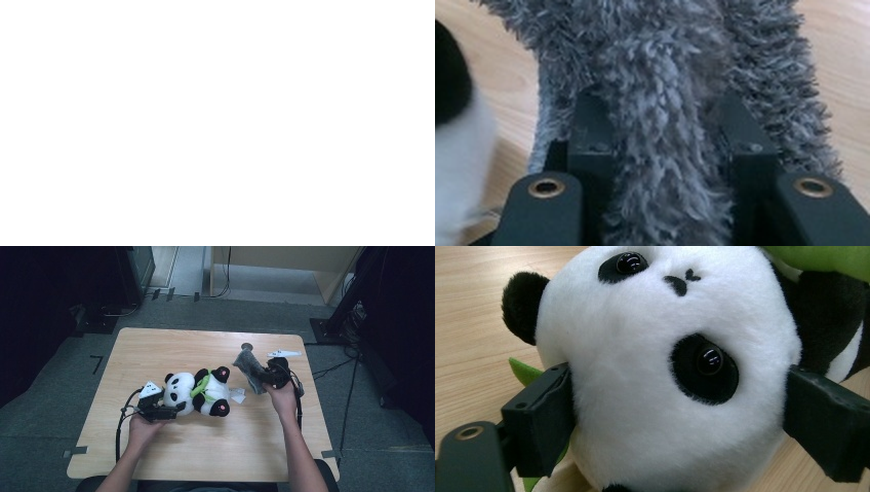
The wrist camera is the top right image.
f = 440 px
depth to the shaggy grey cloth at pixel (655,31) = 0.08m.
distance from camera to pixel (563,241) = 0.06m.
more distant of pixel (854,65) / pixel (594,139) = Pixel (854,65).
